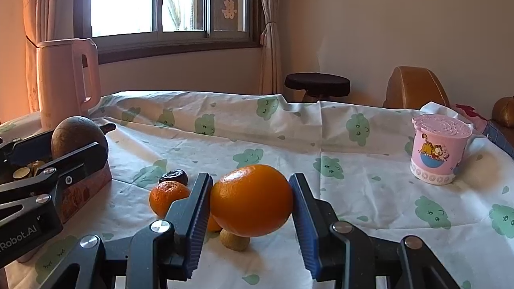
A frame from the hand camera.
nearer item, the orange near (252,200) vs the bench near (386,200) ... The orange.
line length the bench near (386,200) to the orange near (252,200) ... 249 mm.
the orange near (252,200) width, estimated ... 36 mm.
